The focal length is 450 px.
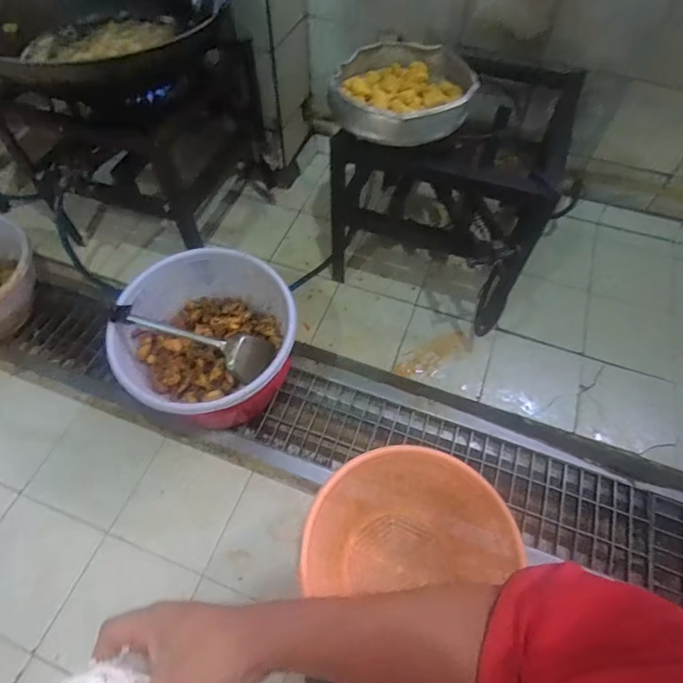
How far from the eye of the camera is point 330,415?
1552 millimetres

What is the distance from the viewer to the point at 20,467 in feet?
4.63

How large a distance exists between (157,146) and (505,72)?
1257 mm

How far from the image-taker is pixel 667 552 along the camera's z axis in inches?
52.92

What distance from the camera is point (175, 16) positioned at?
1.47 meters

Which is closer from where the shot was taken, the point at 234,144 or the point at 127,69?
the point at 127,69

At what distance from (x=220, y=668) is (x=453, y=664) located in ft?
0.54

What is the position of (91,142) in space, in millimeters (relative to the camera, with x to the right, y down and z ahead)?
(-890, -707, 1615)

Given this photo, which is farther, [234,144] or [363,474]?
[234,144]

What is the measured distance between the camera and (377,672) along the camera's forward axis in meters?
0.33

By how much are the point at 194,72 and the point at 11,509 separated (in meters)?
1.53

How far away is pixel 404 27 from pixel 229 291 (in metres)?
1.12

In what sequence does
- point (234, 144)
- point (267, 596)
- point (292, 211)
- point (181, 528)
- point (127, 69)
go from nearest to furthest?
point (267, 596) < point (181, 528) < point (127, 69) < point (234, 144) < point (292, 211)

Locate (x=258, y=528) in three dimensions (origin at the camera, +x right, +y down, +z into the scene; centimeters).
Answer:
(-23.8, 54.0, 131.1)

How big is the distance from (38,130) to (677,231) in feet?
7.88

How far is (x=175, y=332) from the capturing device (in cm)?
127.5

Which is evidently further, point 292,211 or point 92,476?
point 292,211

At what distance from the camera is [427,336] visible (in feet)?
5.32

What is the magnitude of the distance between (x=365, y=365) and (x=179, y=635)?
1.32 m

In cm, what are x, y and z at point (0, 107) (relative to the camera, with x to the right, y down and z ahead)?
(-108.3, -74.3, 144.2)

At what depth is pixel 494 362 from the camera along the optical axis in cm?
154.5

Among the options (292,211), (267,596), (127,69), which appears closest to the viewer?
(267,596)

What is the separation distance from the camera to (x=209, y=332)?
1383 mm
